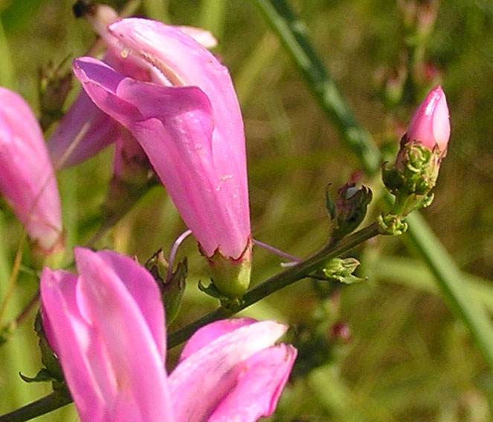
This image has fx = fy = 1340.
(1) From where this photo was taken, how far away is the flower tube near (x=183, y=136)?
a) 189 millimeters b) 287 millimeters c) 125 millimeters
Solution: c
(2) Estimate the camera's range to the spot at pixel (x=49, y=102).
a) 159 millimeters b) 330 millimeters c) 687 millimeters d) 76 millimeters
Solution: a
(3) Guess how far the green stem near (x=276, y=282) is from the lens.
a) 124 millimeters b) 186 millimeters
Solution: a
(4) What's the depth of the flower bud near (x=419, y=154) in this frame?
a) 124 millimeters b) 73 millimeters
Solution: a
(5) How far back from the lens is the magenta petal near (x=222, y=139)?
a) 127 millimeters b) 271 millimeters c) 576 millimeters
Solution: a
